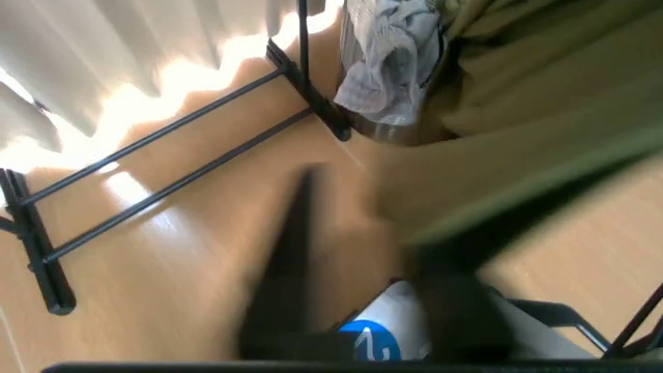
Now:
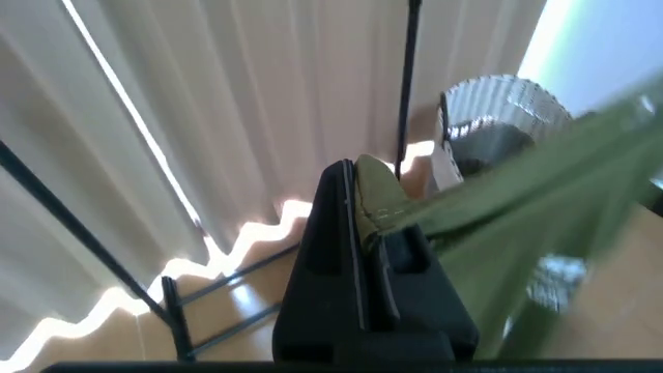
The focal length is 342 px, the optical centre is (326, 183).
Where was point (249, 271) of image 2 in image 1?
[125, 154]
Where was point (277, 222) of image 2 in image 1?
[157, 94]
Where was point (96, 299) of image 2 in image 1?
out of view
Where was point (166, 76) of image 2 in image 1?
out of view
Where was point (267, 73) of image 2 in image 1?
out of view
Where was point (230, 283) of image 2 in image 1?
[100, 171]
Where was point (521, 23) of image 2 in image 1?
out of view
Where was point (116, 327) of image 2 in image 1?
out of view
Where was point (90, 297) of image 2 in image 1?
out of view
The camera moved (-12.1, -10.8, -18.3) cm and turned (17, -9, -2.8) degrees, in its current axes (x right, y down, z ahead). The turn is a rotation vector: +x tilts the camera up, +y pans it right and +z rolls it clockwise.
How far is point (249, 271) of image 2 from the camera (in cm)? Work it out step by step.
In image 1: (125, 154)
Lens distortion: small
Without the rotation = (125, 154) rotated by (-17, 9, 2.8) degrees = (189, 247)
Parallax in x = 189 - 249 = -60 px
Pixels from centre = 189 - 326 = -137 px
Depth = (focal length * move right - pixels from centre * move ahead) / parallax = (342 * (-12.1) - (-137) * (-18.3)) / (-60) = (-4138.2 - 2507.1) / (-60) = -6645.3 / (-60) = 110.8 cm
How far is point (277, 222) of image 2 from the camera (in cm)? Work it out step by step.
In image 1: (157, 94)
Lens distortion: small
Without the rotation = (157, 94) rotated by (-17, 9, 2.8) degrees = (226, 194)
Parallax in x = 226 - 277 = -51 px
Pixels from centre = 226 - 326 = -100 px
Depth = (focal length * move right - pixels from centre * move ahead) / parallax = (342 * (-12.1) - (-100) * (-18.3)) / (-51) = (-4138.2 - 1830) / (-51) = -5968.2 / (-51) = 117.0 cm
